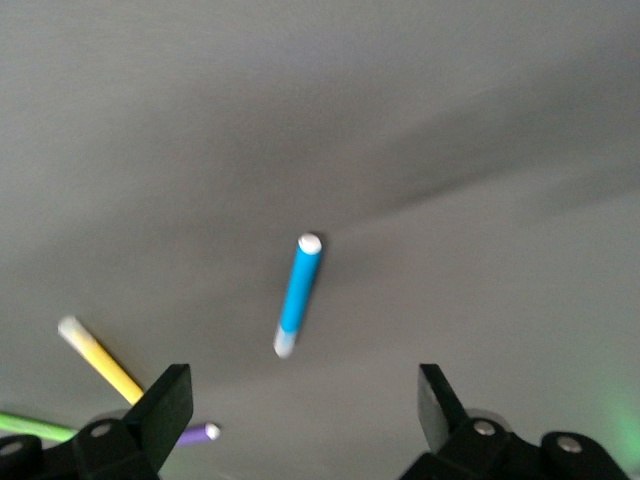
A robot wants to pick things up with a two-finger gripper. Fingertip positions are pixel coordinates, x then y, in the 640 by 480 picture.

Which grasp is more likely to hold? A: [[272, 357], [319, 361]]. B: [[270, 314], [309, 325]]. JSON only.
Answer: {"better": "B", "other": "misses"}

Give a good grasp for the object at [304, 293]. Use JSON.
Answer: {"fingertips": [[271, 295], [318, 304]]}

